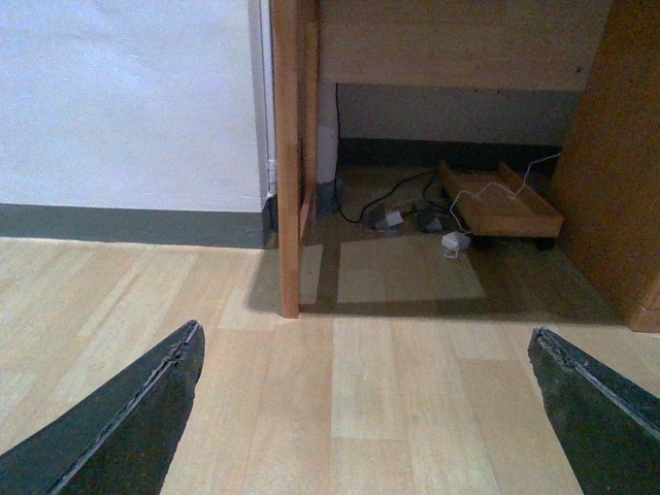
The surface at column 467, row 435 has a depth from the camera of 64.3 cm.
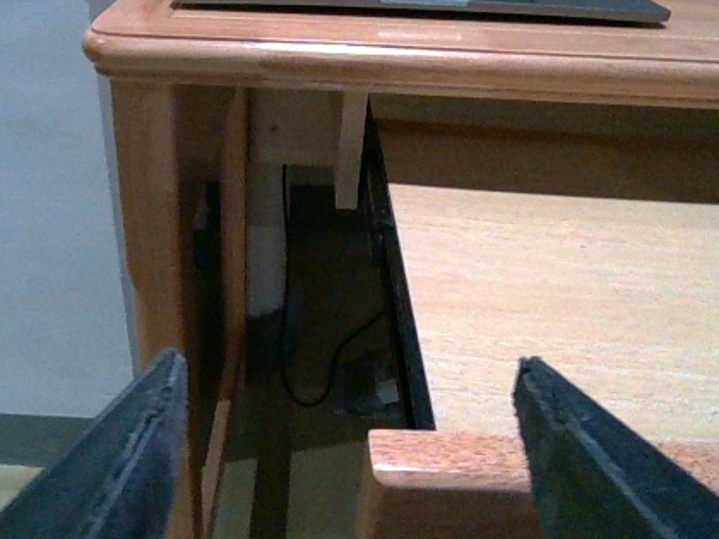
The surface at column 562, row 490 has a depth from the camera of 9.1 cm.
